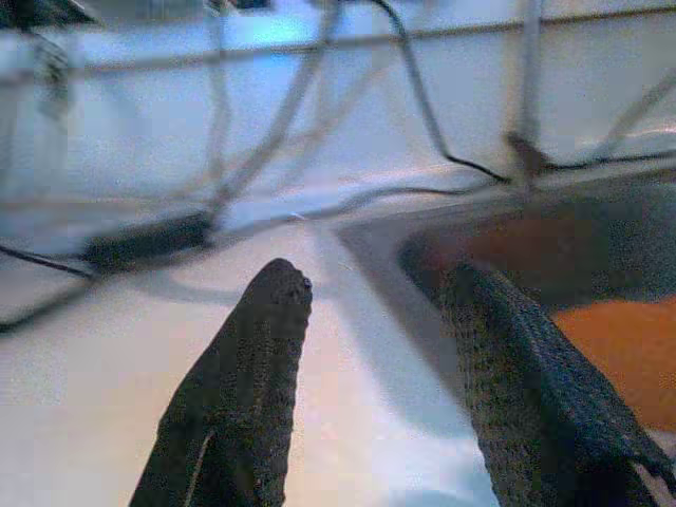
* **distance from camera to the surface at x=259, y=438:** 6 centimetres.
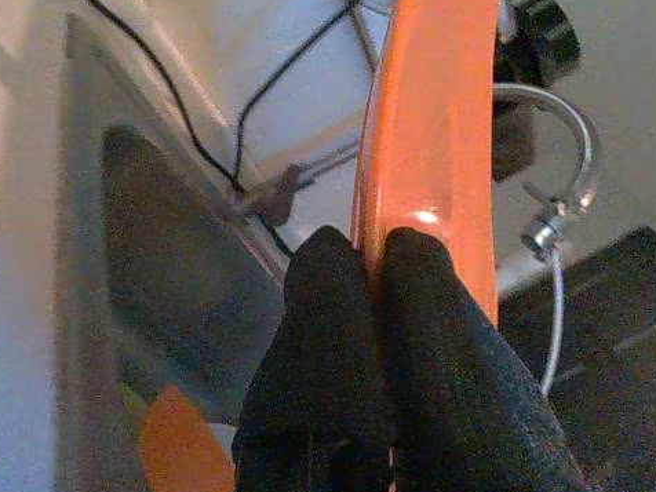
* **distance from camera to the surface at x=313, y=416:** 6 centimetres.
